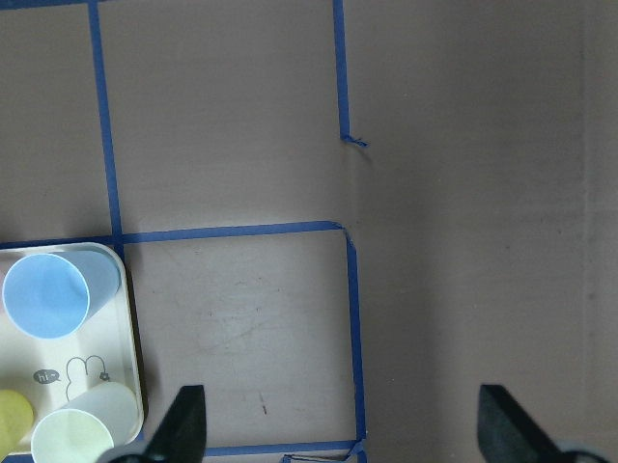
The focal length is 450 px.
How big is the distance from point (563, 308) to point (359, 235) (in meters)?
0.225

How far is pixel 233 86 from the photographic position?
0.445m

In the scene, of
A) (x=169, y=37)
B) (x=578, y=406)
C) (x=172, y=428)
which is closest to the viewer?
(x=172, y=428)

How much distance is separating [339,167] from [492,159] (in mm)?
154

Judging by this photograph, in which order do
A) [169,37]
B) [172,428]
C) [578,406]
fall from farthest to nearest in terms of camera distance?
[578,406], [169,37], [172,428]

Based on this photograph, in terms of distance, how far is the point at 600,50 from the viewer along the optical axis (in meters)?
0.436

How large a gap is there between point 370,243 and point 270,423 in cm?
22.2

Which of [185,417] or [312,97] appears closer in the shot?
[185,417]

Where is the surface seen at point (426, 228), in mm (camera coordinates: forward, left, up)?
(457, -117, 5)

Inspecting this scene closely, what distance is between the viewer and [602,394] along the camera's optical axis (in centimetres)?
47.3

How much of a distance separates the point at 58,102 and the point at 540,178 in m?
0.490

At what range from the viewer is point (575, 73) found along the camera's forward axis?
1.440 feet

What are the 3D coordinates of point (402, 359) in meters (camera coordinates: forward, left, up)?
(0.472, -0.096, -0.133)

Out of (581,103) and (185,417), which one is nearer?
(185,417)

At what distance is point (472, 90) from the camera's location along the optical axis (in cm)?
44.2

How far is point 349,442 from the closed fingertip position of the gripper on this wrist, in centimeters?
36.5

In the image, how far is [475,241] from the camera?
0.458 metres

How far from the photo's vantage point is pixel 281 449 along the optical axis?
1.592ft

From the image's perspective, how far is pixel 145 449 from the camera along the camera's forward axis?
112 millimetres

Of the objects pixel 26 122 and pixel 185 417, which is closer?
pixel 185 417

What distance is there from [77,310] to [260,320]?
18.4cm

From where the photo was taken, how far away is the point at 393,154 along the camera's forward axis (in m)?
0.450

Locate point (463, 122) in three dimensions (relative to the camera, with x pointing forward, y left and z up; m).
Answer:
(0.445, -0.151, 0.110)

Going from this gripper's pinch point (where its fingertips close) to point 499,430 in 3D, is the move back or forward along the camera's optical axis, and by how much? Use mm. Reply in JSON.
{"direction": "back", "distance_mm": 31}

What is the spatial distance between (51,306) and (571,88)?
0.551 meters

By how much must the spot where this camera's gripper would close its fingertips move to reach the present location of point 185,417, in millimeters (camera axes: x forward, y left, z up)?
(-37, 47, 7)

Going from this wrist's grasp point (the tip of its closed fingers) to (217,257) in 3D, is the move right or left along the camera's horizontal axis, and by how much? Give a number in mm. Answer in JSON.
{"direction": "left", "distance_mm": 110}
